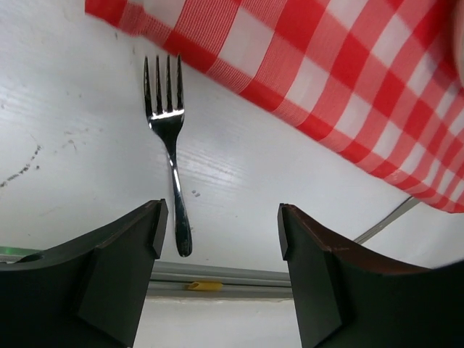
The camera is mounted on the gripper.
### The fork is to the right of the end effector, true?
No.

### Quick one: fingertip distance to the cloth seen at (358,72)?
Around 6.4in.

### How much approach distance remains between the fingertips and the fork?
Around 2.8in.

